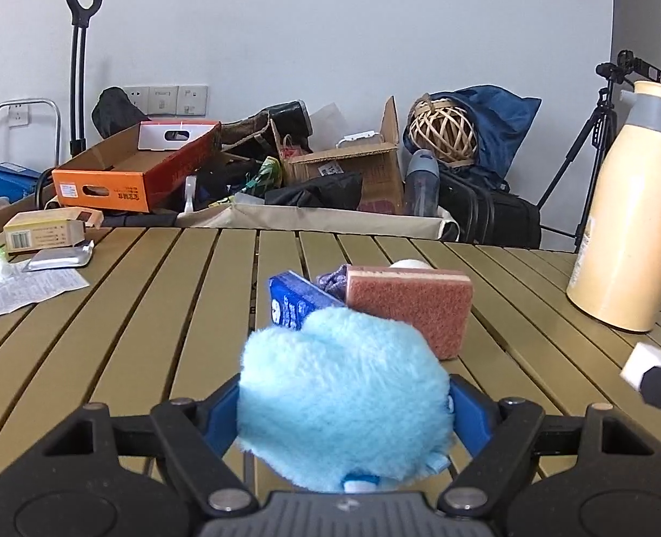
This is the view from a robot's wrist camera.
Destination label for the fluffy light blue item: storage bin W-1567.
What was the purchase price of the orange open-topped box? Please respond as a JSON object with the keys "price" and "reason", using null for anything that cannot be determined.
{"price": null, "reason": "The purchase price of the box cannot be determined from the photo."}

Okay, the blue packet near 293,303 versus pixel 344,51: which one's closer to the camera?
blue packet near 293,303

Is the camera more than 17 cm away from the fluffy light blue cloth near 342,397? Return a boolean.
false

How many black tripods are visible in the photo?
There is one black tripod visible in the photo.

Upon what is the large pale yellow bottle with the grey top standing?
The large pale yellow bottle is standing on the slatted table.

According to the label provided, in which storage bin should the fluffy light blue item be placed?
The fluffy light blue item should be placed in storage bin W-1567.

